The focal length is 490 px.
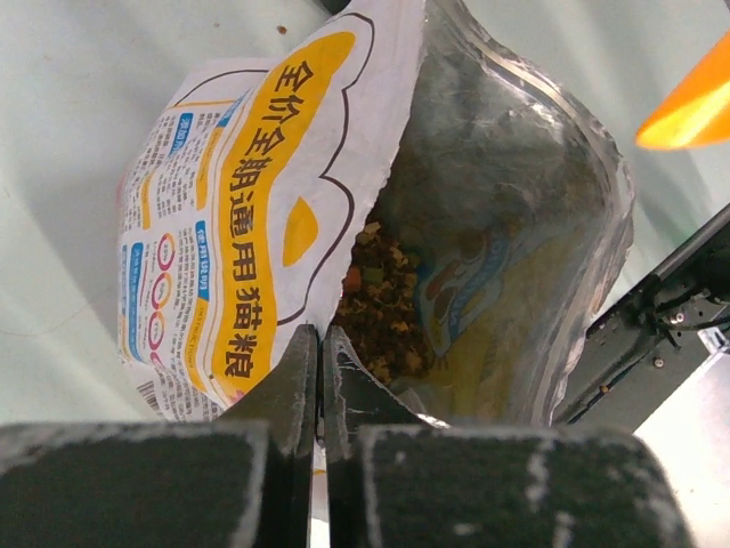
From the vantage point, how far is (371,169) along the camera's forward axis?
0.149 m

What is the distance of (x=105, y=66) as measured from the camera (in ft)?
1.315

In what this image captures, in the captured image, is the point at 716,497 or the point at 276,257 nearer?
the point at 276,257

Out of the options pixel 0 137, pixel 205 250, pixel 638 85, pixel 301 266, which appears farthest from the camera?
pixel 638 85

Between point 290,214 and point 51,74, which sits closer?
point 290,214

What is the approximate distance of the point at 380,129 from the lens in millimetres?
153

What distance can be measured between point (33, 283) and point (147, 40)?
0.229 m

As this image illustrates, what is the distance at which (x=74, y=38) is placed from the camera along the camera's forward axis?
39.4 cm

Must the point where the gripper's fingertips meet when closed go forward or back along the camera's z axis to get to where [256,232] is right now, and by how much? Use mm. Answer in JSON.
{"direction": "forward", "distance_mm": 27}

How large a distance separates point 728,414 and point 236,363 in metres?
0.657

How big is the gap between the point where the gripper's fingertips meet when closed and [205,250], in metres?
0.083

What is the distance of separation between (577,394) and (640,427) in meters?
0.091

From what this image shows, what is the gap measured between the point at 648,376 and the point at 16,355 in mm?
626

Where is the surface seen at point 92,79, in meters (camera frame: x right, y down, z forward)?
(-0.231, -0.165, 0.397)

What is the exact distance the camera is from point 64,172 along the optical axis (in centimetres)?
38.6

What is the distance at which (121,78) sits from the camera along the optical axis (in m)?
0.405

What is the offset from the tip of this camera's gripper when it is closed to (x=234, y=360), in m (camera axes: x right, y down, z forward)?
(-0.033, 0.012, 0.022)

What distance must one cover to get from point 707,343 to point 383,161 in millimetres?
611

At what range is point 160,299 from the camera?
234mm

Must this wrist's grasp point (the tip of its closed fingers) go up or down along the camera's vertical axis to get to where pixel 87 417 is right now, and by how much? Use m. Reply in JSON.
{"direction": "down", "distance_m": 0.099}

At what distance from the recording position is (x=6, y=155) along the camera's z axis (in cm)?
37.2

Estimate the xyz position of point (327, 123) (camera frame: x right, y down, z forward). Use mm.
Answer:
(-13, -53, 172)

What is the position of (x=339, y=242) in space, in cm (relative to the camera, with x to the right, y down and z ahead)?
(-0.8, -0.9, 14.4)

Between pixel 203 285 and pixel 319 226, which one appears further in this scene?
pixel 203 285

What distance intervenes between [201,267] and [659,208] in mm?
571

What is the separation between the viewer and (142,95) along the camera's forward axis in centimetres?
40.9

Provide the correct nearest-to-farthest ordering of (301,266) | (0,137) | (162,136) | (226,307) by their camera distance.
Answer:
(301,266) < (226,307) < (162,136) < (0,137)
